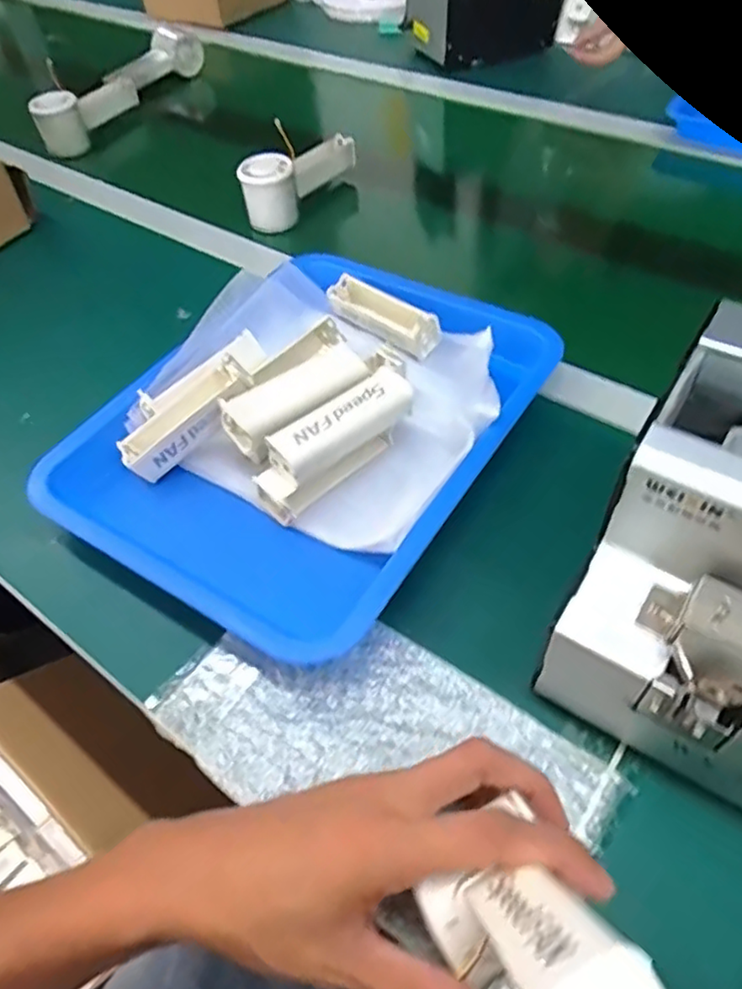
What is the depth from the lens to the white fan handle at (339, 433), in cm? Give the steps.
Edge pixels: (274, 468), (410, 383)
Actual size across the view ≈ 10.6 cm
Size in the image = √((410 − 274)² + (468 − 383)²) = 160 px
Focal length ≈ 650 px
Depth = focal length × actual size ÷ size in the image = 650 × 10.6 ÷ 160 = 43.1 cm
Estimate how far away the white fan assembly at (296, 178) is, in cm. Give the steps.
Edge pixels: (240, 189), (356, 160)
Actual size across the view ≈ 12.8 cm
Size in the image = √((356 − 240)² + (189 − 160)²) = 120 px
Depth = focal length × actual size ÷ size in the image = 650 × 12.8 ÷ 120 = 69.3 cm
